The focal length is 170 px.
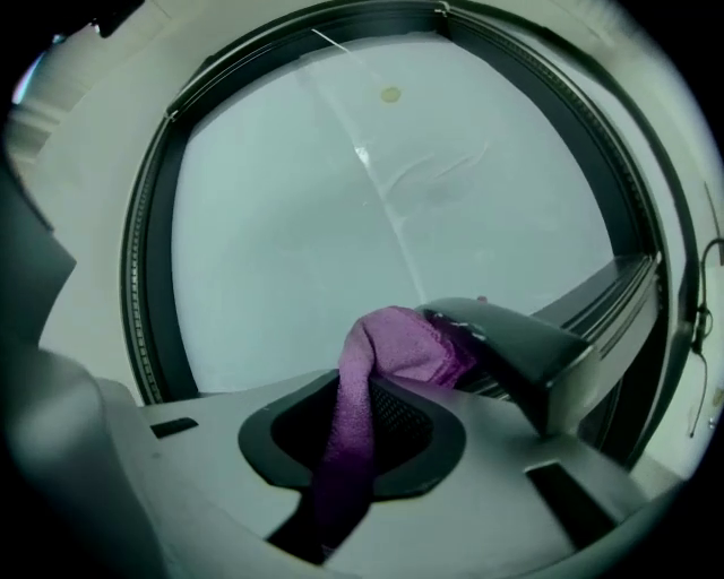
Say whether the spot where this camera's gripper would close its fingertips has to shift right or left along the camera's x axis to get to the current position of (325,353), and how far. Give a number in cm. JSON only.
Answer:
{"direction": "left", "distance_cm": 3.4}

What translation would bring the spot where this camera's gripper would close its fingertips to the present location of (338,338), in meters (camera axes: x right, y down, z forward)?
(-0.018, 0.001, 0.070)

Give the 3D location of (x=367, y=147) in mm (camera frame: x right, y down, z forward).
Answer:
(5, -174, 177)

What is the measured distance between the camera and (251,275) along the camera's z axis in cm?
19.5

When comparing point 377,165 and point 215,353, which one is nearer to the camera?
point 377,165

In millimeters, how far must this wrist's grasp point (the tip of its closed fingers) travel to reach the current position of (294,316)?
107

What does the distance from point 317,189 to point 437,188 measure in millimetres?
139

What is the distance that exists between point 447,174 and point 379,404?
228 mm

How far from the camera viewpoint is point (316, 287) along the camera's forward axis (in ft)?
0.595

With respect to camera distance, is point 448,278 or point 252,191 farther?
point 252,191

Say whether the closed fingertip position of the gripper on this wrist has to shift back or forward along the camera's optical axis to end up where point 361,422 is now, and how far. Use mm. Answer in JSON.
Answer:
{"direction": "back", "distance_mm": 22}

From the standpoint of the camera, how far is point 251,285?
194 millimetres

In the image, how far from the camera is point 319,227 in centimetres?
18.3

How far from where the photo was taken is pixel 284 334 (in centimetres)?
18.6

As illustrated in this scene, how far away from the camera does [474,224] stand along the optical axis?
6.26 inches

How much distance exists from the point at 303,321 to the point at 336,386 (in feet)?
0.338

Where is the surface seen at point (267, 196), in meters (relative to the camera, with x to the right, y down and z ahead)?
(-0.127, -0.122, 0.195)

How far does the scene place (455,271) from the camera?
0.161 metres

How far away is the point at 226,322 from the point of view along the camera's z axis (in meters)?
0.200

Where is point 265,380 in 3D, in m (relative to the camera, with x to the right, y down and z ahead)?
(-0.127, 0.121, 0.189)

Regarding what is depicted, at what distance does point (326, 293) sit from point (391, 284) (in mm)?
70

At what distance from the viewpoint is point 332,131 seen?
0.606 feet

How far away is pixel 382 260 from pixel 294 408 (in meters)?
0.145

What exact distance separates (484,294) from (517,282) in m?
0.046
